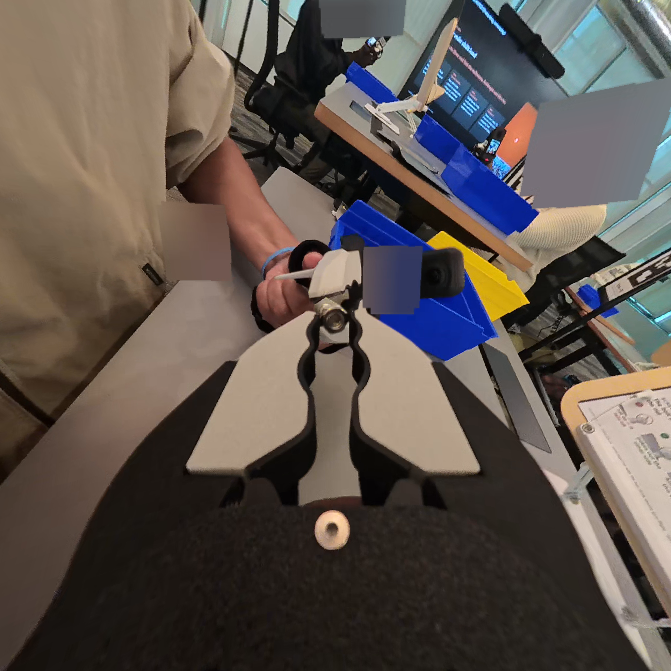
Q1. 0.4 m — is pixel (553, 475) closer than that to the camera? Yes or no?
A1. no

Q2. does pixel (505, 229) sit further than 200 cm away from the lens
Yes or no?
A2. no

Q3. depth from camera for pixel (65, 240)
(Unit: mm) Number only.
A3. 222

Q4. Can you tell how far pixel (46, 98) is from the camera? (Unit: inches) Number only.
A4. 7.2

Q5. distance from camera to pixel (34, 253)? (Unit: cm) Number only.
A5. 20.8

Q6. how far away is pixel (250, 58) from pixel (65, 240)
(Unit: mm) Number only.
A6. 4918

